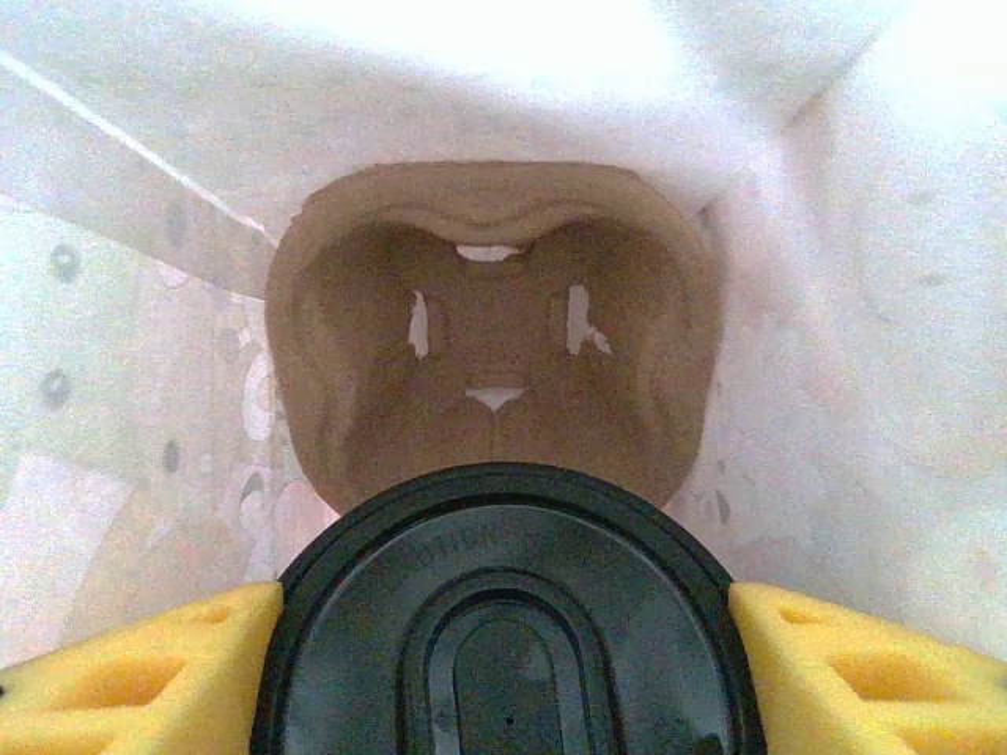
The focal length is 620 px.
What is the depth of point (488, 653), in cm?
8.4
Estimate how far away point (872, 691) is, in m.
0.062
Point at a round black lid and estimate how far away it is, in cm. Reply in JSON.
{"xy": [494, 609], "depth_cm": 8.7}
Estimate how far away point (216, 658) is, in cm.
7.2
